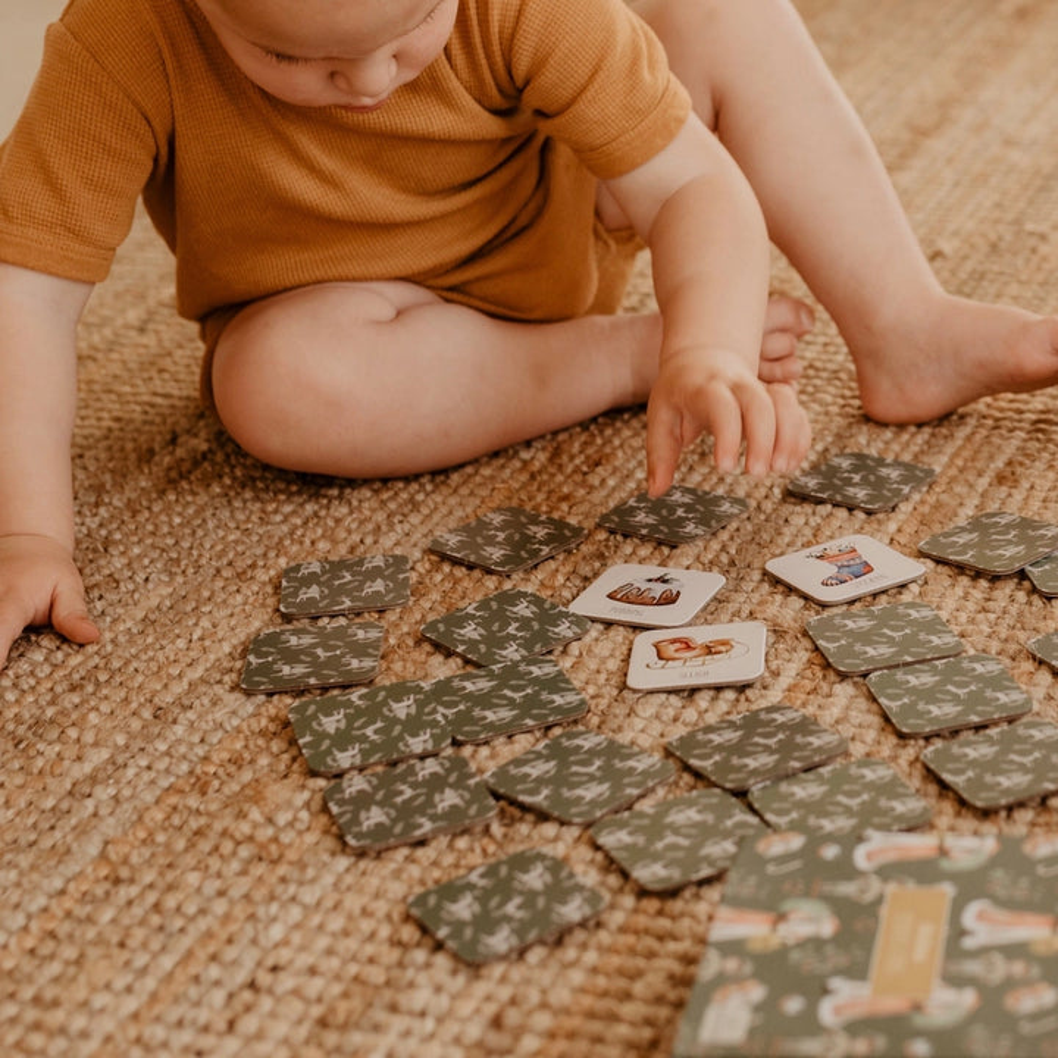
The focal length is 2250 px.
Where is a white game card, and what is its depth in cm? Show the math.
Pixel: (845, 569)
Edge pixels: (769, 572), (923, 566)
Size in pixels = sqrt((923 - 769)^2 + (572 - 566)^2) = 154 px
True size ≈ 5.9 cm
Distance from the camera = focal length * true size / size in pixels = 2250 * 5.9 / 154 = 86.2 cm
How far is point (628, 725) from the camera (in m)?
0.787
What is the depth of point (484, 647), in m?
0.827
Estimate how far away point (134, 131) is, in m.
0.898
